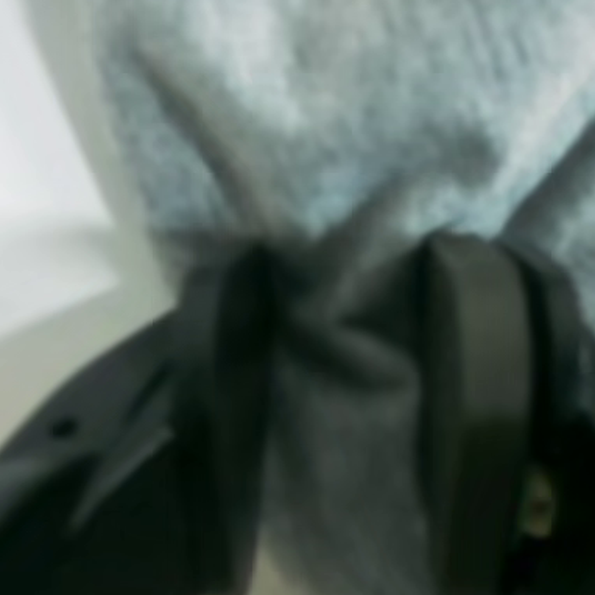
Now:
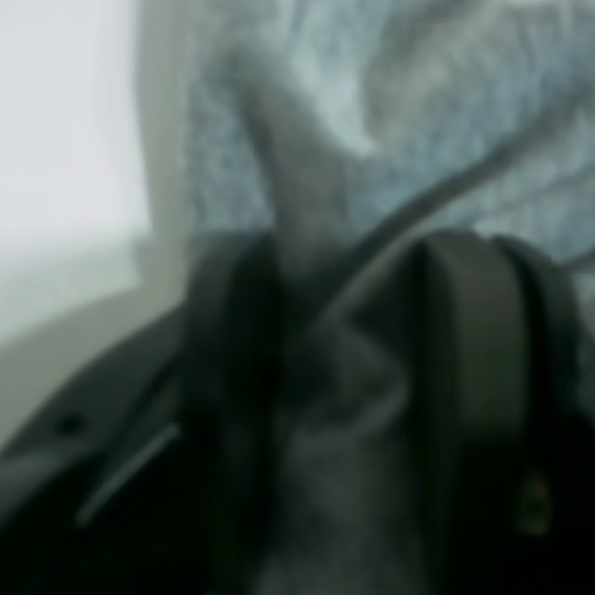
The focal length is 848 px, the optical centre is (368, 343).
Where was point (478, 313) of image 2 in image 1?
moved
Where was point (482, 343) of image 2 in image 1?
moved
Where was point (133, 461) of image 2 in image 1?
on the gripper
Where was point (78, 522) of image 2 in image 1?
on the gripper
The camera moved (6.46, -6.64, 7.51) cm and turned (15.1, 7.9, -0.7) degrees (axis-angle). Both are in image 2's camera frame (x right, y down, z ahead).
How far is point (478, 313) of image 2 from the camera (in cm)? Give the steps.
Match in image 1: it moved, so can't triangulate
Depth ≈ 8.5 cm
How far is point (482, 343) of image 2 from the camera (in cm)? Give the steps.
Match in image 1: it moved, so can't triangulate
Depth ≈ 8.5 cm
